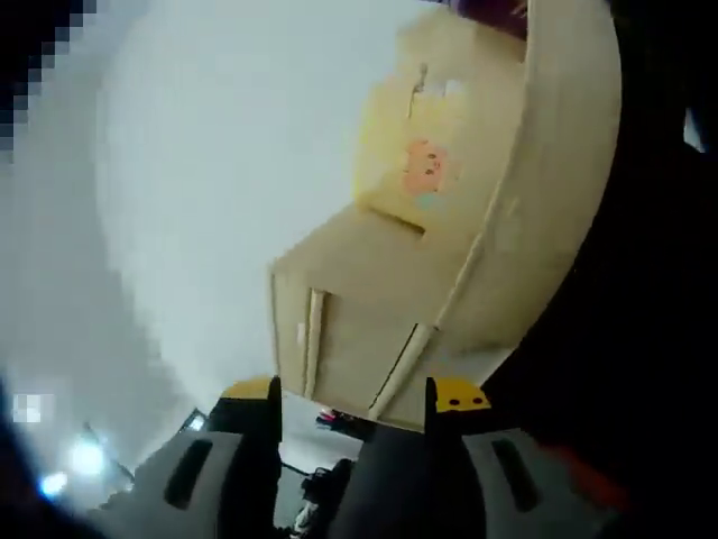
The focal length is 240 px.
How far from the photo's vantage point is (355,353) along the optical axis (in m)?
0.141

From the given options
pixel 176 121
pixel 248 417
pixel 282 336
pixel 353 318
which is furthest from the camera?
pixel 176 121

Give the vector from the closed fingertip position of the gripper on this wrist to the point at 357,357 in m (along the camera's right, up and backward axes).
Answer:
(-0.011, -0.001, -0.015)

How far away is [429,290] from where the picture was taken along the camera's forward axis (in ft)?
0.429

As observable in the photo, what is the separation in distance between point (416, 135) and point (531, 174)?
121mm

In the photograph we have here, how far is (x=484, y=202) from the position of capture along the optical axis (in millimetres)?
124

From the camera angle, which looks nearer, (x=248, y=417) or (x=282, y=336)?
(x=248, y=417)

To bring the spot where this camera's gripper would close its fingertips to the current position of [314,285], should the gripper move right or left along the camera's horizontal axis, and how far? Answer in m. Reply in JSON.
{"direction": "left", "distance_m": 0.033}

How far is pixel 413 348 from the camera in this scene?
0.403 ft

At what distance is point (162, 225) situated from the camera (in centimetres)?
46.6

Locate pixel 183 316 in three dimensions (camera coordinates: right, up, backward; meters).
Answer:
(-0.603, -0.166, -0.659)

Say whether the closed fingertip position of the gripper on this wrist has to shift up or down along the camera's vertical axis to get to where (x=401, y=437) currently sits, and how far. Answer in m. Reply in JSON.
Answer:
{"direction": "down", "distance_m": 0.161}

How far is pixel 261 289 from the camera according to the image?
44.7cm

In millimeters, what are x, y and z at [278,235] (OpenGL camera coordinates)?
(-126, 54, -372)

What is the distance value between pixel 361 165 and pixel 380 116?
0.051 meters

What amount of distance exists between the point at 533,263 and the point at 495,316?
0.032 m

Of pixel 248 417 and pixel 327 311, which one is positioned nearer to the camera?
pixel 248 417

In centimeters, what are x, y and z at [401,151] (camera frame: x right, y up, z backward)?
(3.7, 9.6, -17.6)

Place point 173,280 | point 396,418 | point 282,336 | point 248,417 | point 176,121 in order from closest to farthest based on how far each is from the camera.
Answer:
point 248,417 → point 282,336 → point 396,418 → point 176,121 → point 173,280

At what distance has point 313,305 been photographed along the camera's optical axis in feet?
0.416

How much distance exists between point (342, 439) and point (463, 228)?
0.966 meters

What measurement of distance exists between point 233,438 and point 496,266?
116 mm

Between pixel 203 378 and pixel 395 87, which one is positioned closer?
pixel 395 87

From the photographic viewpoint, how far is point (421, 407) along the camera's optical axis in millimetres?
156

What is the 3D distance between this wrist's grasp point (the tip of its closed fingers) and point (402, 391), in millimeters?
43

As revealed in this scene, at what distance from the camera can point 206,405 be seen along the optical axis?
131.5 centimetres

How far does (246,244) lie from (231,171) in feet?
0.445
